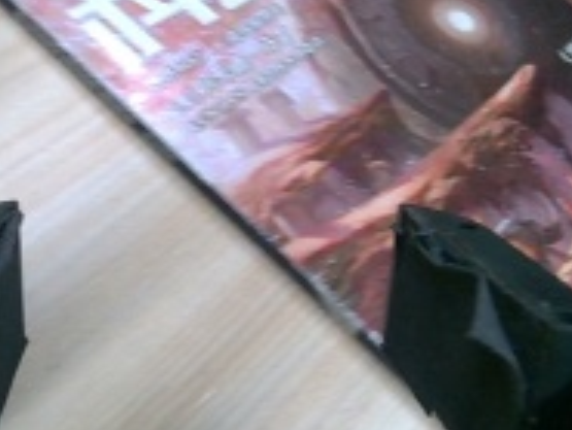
> The point at (493, 128) is it farther from camera than the point at (146, 255)?
yes
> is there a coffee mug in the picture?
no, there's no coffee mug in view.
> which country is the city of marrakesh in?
morocco
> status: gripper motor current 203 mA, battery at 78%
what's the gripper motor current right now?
the gripper motor current is 203 mA.
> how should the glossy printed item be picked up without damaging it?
grip it gently by an edge and keep it flat so the cover doesn't crease or scratch.
> Need depth of the point at (437, 369) from the camera.
9.4 cm
> From this vantage point, how far off is the magazine @ (452, 81)?
23.9 cm
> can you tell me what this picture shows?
a glossy printed cover with reddish rocky artwork lies on a light wood-look surface, with black gripper fingers at the edges of the view.
> The point at (406, 32) closer than the point at (88, 72)?
no
